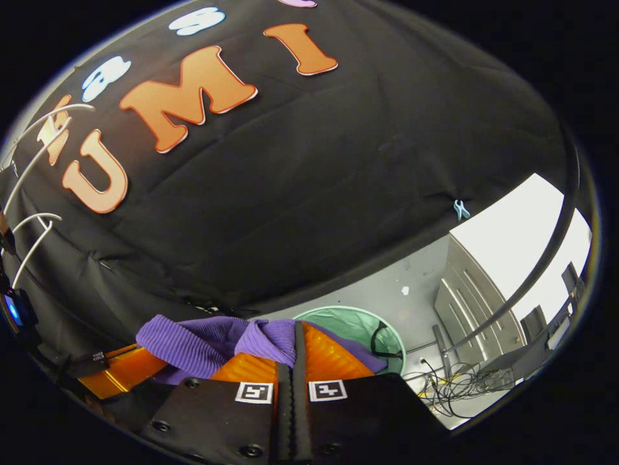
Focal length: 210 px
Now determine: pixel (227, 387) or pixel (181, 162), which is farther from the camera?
Probably pixel (181, 162).
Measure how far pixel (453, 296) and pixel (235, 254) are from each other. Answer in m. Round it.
That's roughly 0.87 m.
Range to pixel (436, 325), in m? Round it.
The camera is 0.76 m from pixel (436, 325).
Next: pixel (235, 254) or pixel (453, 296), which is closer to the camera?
That's pixel (453, 296).
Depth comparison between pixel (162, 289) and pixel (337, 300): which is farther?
I'd go with pixel (337, 300).
